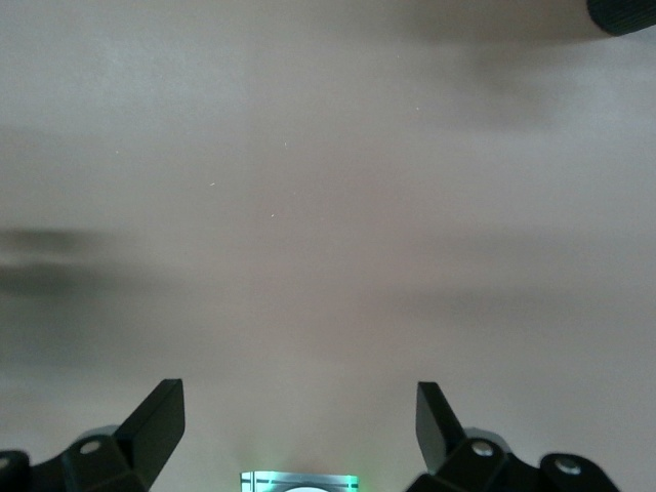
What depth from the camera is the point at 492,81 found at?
0.489m

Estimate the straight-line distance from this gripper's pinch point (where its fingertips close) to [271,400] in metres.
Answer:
0.496

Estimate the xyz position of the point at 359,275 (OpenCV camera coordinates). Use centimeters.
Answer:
(4.0, 3.9, 56.1)

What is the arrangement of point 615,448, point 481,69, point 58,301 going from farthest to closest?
point 615,448
point 58,301
point 481,69

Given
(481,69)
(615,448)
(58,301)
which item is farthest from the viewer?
(615,448)

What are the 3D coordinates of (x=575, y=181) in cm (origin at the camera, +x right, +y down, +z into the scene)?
(32.4, -8.7, 52.1)

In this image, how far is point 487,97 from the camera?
495mm

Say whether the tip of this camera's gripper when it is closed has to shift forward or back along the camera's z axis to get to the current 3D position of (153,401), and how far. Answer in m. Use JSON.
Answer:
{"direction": "back", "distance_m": 0.035}

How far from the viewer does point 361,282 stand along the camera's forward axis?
1.849ft

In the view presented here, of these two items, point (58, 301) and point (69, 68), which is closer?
point (69, 68)

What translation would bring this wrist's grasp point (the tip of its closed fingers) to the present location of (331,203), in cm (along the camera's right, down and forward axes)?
(1.2, -11.9, 37.0)

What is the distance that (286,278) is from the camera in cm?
56.3

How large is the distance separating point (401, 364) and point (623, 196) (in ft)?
1.256

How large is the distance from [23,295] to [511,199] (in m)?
0.709

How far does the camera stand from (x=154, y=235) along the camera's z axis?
54.9cm

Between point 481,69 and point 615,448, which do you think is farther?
point 615,448

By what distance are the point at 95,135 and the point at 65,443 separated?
505 millimetres

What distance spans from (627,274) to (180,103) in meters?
0.650

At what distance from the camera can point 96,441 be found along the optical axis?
0.115 metres

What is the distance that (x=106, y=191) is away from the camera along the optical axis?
1.749ft

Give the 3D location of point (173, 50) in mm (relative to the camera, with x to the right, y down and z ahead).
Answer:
(-193, -243, 485)

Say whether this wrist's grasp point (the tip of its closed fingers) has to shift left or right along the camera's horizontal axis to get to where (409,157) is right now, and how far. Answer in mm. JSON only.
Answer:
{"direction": "right", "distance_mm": 113}

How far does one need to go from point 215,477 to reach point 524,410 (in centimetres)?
51.6

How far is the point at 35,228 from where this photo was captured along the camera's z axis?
548 mm

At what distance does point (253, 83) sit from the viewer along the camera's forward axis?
1.620 ft

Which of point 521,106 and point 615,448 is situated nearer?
point 521,106

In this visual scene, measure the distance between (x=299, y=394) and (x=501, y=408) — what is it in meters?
0.316
